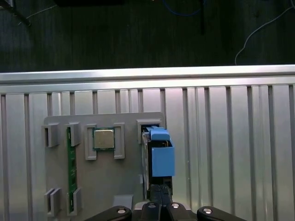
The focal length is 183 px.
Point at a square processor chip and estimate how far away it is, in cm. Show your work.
Position in the image: (104, 138)
Endpoints: (93, 138), (114, 138)
Apparent size = 114 − 93 = 21 px
Real size ≈ 3.3 cm
Depth = focal length × real size / apparent size = 183 × 3.3 / 21 = 28.8 cm
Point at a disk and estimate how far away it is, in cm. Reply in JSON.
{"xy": [159, 152], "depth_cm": 16.3}
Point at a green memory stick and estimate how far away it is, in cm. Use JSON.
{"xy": [70, 168], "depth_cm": 28.7}
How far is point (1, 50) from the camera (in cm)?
110.0
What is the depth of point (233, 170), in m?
0.33
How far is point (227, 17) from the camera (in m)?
1.15
